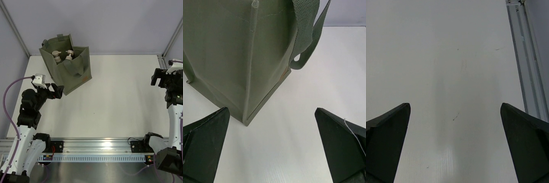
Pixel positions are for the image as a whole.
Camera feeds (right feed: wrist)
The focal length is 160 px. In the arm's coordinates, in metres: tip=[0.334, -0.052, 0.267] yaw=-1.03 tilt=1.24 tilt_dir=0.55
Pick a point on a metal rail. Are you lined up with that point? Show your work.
Metal rail: at (526, 59)
Spot straight below the gripper: (458, 132)
Error right in the image ≈ 0.199 m
Error up in the image ≈ 0.199 m
Image right, in the arm's axes = (cos(yaw), sin(yaw)) = (cos(-1.03), sin(-1.03)) = (0.515, -0.857)
Image up, in the arm's axes = (-sin(yaw), cos(yaw)) = (0.857, 0.515)
Move = error right · image right + error up · image up = 0.199 · (0.515, -0.857) + 0.199 · (0.857, 0.515) = (0.273, -0.068) m
New position = tip + move = (0.334, -0.052) + (0.273, -0.068) = (0.607, -0.120) m
Length of the move = √(0.273² + (-0.068)²) = 0.281 m
Lined up (within 0.02 m)? 0.281 ≥ 0.02, so no
